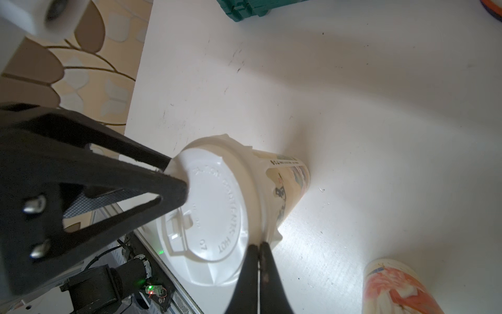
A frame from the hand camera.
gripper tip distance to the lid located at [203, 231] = 0.05 m
